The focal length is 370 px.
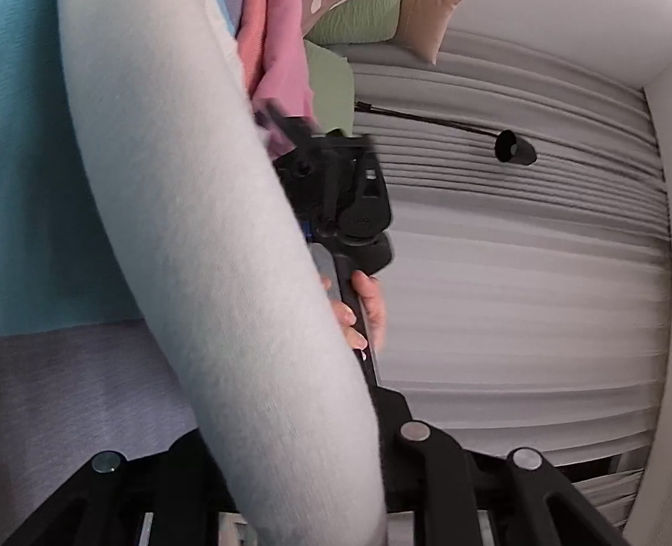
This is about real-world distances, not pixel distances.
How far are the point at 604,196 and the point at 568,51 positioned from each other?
76.5 centimetres

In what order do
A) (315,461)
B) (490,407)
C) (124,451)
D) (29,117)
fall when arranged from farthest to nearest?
1. (490,407)
2. (124,451)
3. (29,117)
4. (315,461)

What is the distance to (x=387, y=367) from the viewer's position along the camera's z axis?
138.0 centimetres

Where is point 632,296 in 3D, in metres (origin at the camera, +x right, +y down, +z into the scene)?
(1.461, 0.120, 1.386)

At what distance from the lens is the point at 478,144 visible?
1.38 metres

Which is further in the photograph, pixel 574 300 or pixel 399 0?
pixel 574 300

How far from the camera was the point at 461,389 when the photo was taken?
1369 mm

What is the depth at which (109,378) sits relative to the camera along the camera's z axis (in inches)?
5.91

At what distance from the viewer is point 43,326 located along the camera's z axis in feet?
0.34

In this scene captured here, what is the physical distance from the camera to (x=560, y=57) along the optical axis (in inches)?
55.82

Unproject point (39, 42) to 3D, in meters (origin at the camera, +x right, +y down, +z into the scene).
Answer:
(-0.098, -0.078, 0.075)

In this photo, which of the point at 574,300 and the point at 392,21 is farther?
the point at 574,300

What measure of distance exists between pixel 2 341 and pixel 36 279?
26 millimetres

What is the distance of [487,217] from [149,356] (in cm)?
143.0

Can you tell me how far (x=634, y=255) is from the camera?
1.39 metres

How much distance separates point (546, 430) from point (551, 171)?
3.722 feet

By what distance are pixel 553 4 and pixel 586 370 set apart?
5.350 feet

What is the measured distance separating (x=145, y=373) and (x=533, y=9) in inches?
72.52

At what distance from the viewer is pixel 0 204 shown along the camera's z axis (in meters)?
0.08

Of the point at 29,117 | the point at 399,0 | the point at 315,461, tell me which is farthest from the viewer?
the point at 399,0

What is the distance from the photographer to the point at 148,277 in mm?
58

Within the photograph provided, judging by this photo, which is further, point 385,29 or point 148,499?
point 385,29

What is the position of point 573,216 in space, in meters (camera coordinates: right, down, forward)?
(1.047, -0.242, 1.375)
